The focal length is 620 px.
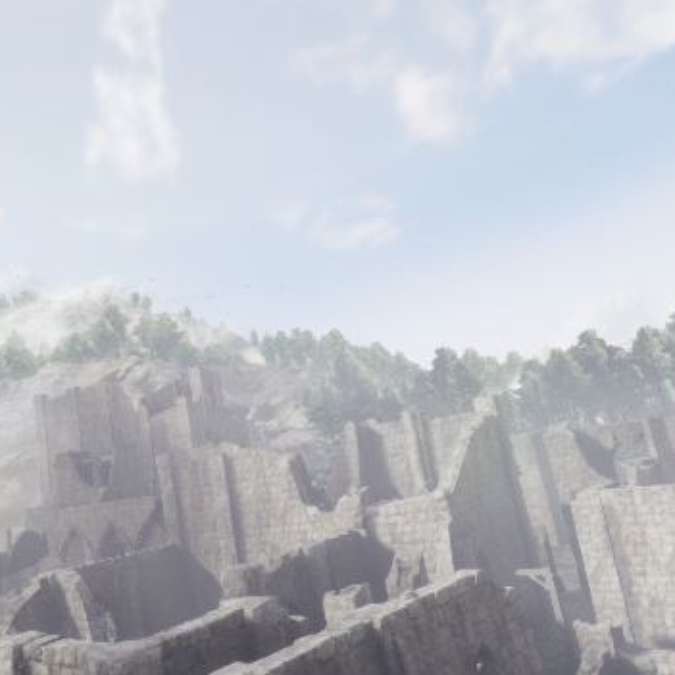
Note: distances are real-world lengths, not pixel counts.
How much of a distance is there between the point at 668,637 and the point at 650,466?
48.6 ft

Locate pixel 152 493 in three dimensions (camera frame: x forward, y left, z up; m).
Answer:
(54.21, 17.25, -14.74)

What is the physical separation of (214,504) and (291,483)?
647cm

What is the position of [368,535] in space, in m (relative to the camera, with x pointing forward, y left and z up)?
(33.07, -1.29, -10.71)

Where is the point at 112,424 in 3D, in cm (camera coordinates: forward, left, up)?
(6775, 2641, -1057)

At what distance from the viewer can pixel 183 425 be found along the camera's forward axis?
214ft

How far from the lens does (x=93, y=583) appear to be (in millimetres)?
33916

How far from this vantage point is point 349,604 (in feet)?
71.9

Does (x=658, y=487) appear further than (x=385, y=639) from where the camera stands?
Yes

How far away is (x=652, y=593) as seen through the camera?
2889 cm

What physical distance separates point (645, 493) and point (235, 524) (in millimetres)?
21938

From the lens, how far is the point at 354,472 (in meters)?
43.2

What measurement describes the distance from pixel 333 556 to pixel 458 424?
1400cm

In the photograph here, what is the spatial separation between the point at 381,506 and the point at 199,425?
39440 millimetres

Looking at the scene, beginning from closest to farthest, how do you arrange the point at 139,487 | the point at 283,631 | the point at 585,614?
1. the point at 283,631
2. the point at 585,614
3. the point at 139,487

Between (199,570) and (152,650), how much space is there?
26.8 meters

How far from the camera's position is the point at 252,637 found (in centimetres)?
1728

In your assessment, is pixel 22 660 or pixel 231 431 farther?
pixel 231 431

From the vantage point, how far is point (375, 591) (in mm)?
32405

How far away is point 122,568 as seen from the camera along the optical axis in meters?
35.9

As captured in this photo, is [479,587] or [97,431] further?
[97,431]

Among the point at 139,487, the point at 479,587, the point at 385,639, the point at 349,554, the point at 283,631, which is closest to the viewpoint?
the point at 385,639

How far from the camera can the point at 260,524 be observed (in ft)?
121
